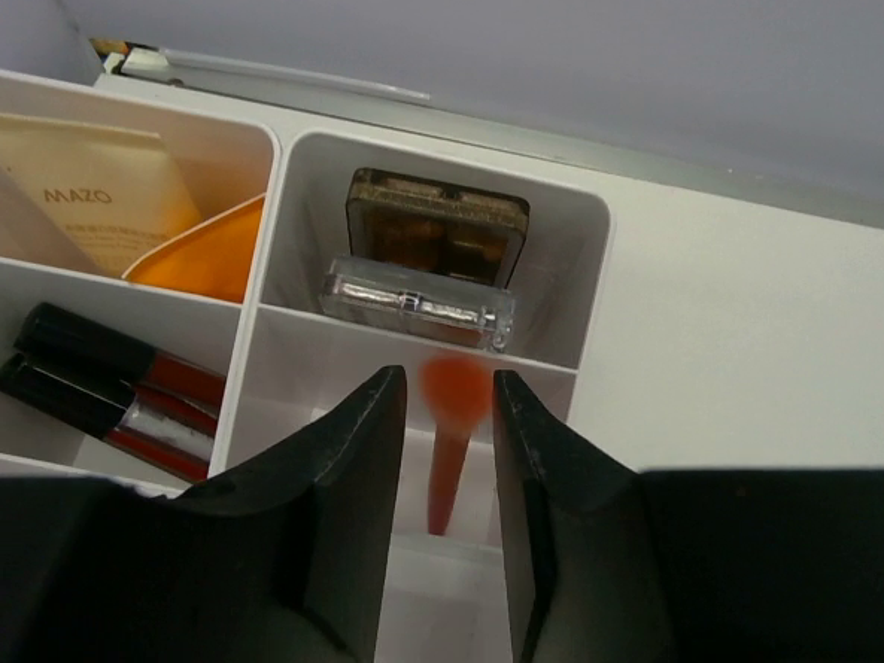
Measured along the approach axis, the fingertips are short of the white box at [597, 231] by 46 mm.
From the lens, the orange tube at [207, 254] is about 172 mm away.
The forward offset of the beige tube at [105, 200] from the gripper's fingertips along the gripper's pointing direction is 48 mm.
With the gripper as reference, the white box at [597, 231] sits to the right.
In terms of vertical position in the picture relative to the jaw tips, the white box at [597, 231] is further up.
